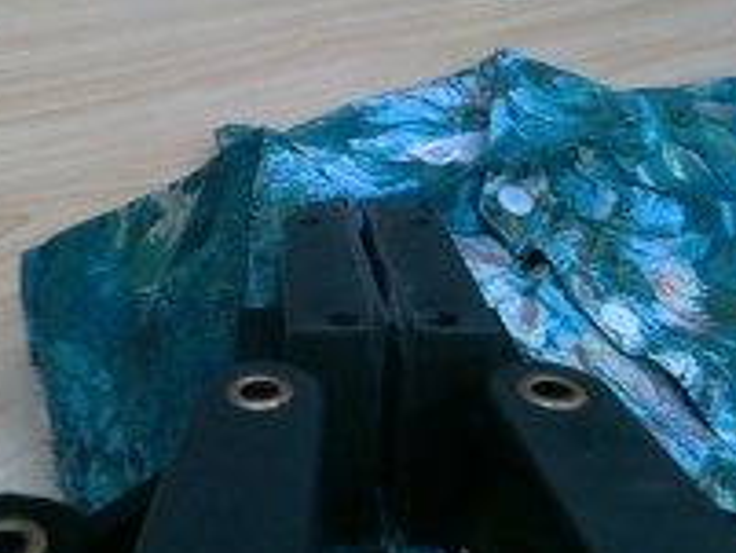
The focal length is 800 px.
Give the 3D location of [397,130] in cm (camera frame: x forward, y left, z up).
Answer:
(30.0, -1.0, 5.5)

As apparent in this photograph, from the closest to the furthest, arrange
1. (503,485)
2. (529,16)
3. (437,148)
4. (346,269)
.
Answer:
(503,485)
(346,269)
(437,148)
(529,16)

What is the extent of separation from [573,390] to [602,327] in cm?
18.4

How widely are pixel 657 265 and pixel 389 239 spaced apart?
20.0 centimetres

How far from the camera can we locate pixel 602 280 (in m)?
0.271

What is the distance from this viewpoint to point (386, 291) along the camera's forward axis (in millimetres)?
94

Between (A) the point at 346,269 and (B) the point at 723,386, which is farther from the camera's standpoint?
(B) the point at 723,386

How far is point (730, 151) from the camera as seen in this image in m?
0.336

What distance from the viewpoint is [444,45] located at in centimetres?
36.0

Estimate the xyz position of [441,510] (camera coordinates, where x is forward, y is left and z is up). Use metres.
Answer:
(0.086, -0.007, -0.024)

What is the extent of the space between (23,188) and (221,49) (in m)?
0.112

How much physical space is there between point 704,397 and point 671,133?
0.422ft

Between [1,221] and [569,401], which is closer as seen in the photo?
[569,401]

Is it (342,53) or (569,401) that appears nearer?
(569,401)

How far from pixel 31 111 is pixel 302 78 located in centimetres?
10.8

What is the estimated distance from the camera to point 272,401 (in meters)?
0.073

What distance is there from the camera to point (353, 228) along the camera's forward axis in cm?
12.0

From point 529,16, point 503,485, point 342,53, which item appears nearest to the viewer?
point 503,485

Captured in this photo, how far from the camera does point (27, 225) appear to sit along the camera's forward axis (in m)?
0.238

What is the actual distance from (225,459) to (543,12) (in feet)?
1.245

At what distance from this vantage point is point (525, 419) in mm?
73

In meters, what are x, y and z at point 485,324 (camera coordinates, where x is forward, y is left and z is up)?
(0.084, -0.012, -0.005)

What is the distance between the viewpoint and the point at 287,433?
68 mm
